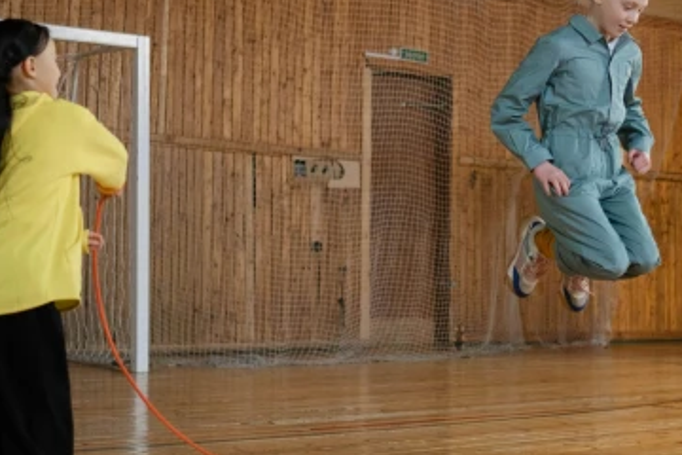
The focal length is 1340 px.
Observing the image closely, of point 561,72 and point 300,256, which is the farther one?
point 300,256

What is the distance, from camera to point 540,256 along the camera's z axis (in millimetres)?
4954

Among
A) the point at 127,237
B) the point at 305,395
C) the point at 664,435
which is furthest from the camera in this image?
the point at 127,237

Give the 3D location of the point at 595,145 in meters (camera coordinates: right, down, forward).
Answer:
(0.84, -0.27, 4.38)

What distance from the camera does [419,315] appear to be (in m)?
10.8

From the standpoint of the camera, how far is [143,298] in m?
8.53

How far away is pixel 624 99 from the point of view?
4.44m

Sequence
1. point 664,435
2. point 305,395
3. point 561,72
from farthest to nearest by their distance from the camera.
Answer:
point 305,395, point 664,435, point 561,72

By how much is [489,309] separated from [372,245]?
3.78 feet

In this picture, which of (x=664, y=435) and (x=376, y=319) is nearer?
(x=664, y=435)

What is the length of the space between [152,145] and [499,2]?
10.6ft

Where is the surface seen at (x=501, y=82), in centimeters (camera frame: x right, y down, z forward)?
(132, -120, 1104)

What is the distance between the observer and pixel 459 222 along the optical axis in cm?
1113

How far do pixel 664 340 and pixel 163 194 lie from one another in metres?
5.45

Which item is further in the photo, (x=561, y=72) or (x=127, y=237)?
(x=127, y=237)

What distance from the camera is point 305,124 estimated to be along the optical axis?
10483 mm

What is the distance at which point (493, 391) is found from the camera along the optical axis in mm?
7337

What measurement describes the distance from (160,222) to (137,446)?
191 inches

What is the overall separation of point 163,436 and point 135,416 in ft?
2.52

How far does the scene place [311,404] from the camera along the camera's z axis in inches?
261

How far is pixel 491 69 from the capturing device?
1098 centimetres

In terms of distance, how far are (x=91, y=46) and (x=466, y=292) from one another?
3.62 m

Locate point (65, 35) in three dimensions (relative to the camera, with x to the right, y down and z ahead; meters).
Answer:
(-1.65, -1.16, 8.27)
